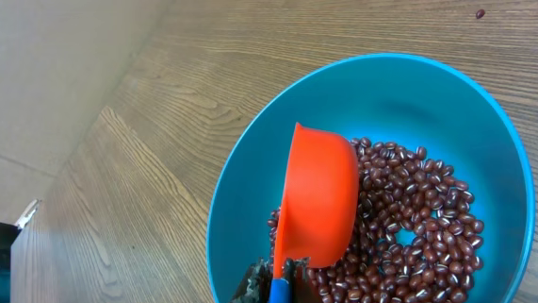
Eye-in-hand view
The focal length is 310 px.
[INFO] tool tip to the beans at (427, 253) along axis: 5.9 cm.
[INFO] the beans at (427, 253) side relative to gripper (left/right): Right.
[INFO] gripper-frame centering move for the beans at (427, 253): 7.6 cm right and 3.9 cm down.
